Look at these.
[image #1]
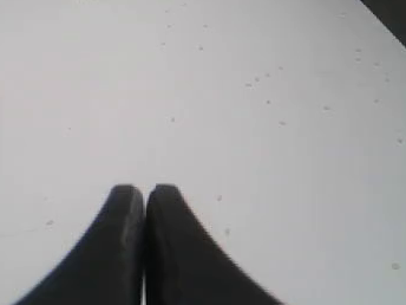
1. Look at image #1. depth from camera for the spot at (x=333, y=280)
About 13.4 inches.
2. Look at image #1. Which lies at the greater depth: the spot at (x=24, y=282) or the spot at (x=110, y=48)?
The spot at (x=110, y=48).
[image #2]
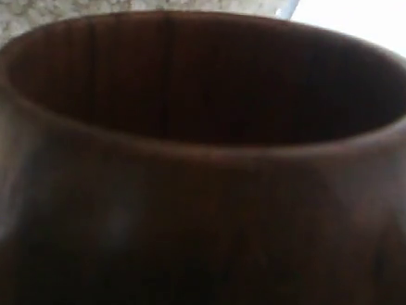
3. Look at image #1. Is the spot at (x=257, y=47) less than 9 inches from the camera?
No.
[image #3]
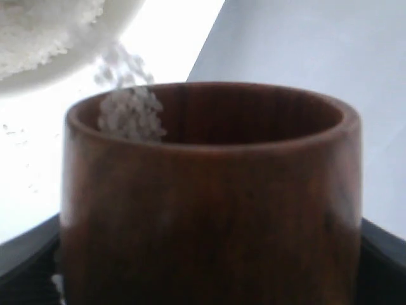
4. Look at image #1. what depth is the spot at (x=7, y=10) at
About 23.4 inches.
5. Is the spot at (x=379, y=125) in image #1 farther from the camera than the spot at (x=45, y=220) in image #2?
Yes.
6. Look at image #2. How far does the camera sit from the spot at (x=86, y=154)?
About 2.2 inches.
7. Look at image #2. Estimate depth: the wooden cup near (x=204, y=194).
About 2.2 inches.
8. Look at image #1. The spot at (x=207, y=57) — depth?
About 20.6 inches.
